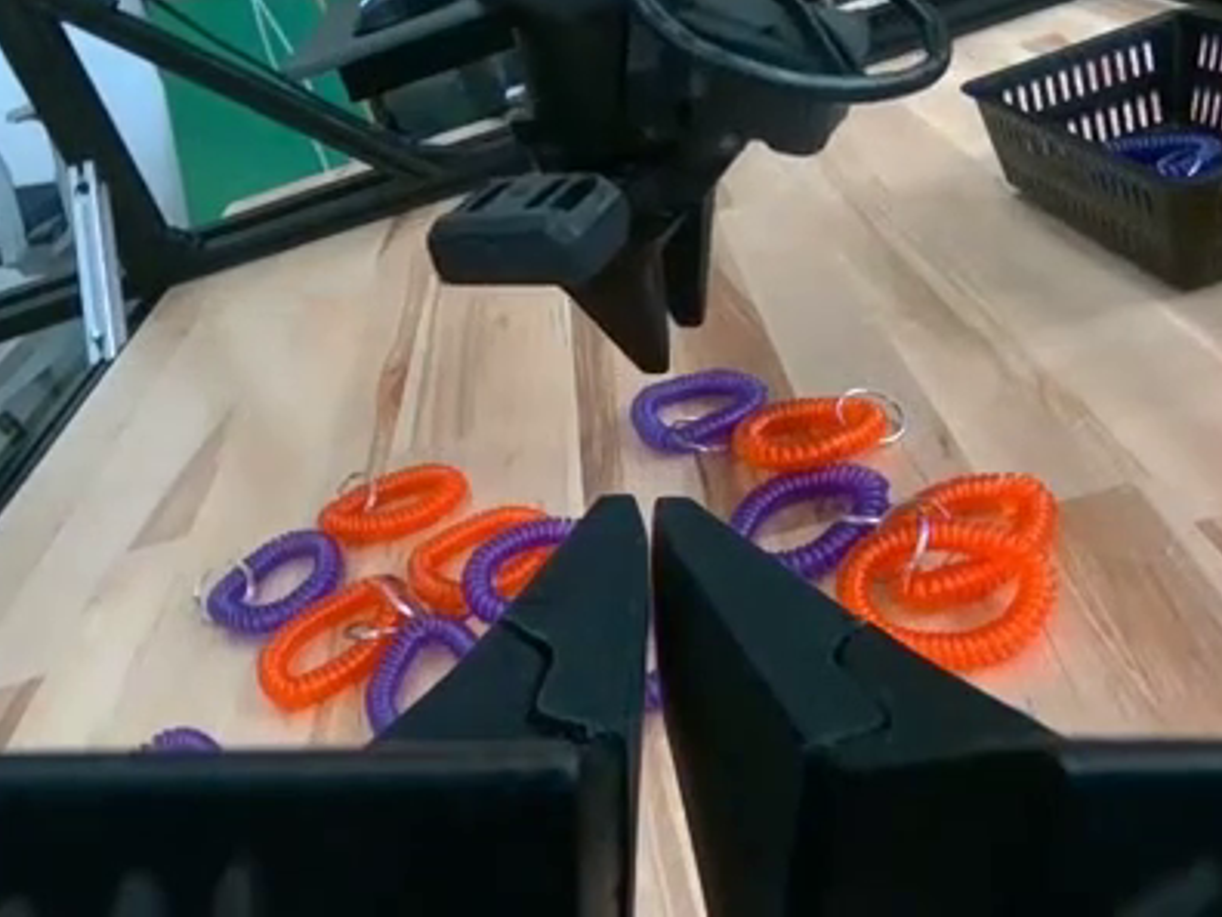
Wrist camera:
Which is at less depth: the purple keychain at [692, 436] or the black basket at [1186, 78]?
=> The purple keychain.
What's the minimum gripper opening that fits around the purple keychain at [692, 436]?
=> Something like 49 mm.
